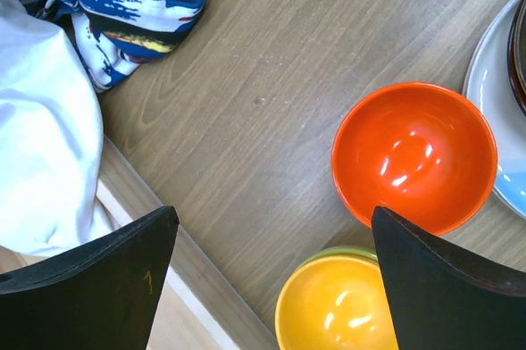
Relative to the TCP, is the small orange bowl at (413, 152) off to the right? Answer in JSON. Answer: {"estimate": true}
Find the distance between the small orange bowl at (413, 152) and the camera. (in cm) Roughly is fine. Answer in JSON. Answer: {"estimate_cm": 27}
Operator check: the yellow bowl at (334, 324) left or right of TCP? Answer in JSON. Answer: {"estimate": "right"}
